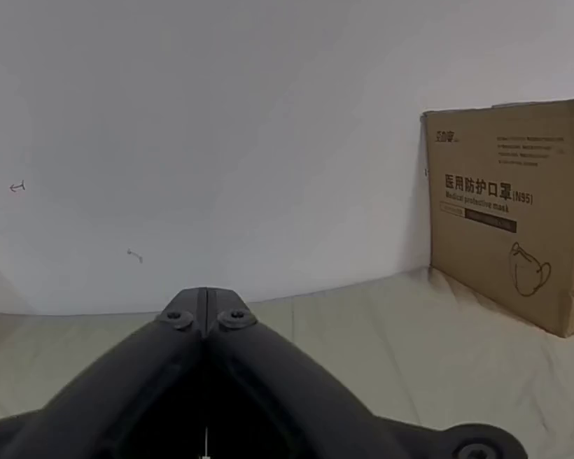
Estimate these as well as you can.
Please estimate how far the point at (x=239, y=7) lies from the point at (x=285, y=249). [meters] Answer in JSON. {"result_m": 0.716}
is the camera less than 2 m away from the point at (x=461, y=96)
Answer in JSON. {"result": true}
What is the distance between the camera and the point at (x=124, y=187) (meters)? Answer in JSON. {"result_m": 1.029}
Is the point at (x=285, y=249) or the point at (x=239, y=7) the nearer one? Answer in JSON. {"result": "point at (x=239, y=7)"}
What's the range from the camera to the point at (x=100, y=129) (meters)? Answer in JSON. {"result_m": 0.974}
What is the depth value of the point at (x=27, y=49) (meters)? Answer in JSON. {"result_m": 0.863}
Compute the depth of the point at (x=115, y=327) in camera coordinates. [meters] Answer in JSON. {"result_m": 1.001}
